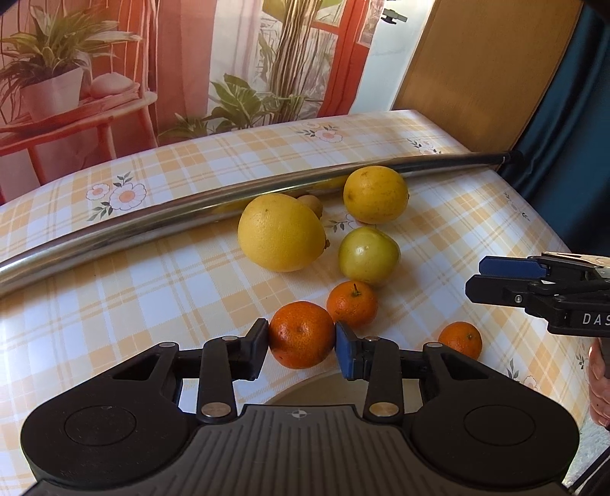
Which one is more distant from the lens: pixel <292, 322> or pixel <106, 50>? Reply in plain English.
My answer is pixel <106, 50>.
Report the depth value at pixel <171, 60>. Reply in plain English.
Depth: 41.7 cm.
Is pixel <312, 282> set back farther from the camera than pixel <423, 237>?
No
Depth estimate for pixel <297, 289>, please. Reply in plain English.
Roughly 21.4 cm.
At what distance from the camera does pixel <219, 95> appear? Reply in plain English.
About 53.4 cm from the camera.
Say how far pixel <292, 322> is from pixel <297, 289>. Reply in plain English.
They're about 7.3 cm apart.
